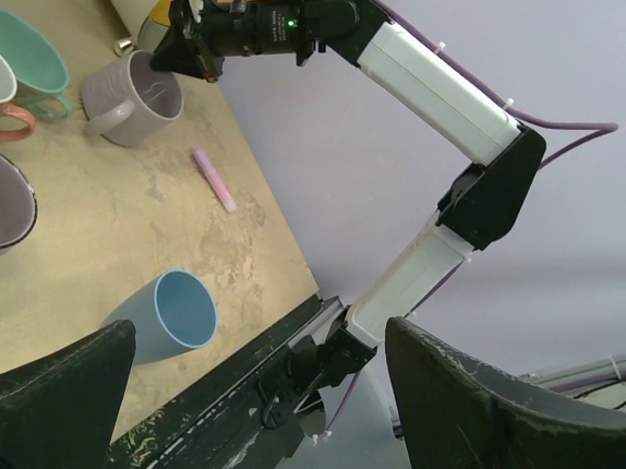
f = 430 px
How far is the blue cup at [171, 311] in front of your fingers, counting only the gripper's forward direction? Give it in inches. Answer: 6.8 inches
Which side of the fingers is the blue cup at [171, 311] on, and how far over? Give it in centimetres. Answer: Left 10.6 centimetres
